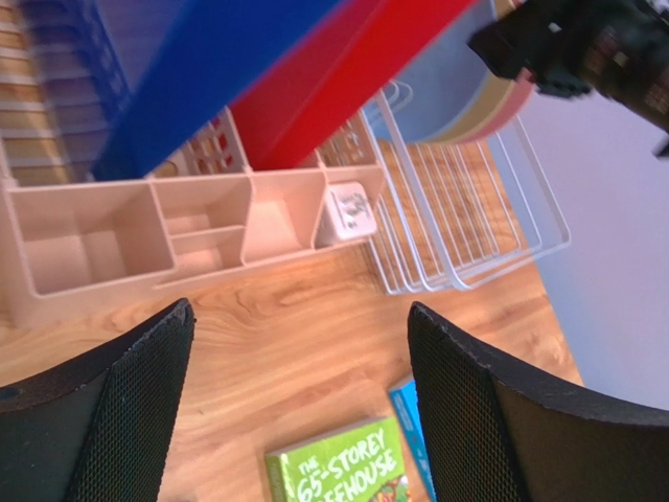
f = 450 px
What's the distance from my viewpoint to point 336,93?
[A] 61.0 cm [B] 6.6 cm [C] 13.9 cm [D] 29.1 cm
[D] 29.1 cm
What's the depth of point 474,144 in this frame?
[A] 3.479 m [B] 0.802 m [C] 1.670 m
[B] 0.802 m
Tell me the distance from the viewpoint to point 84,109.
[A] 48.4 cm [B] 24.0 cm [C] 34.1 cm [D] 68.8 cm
[C] 34.1 cm
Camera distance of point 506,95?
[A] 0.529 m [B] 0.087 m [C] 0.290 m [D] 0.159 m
[A] 0.529 m
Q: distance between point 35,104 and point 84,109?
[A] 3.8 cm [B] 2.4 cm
[A] 3.8 cm
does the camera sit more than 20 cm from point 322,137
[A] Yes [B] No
[A] Yes
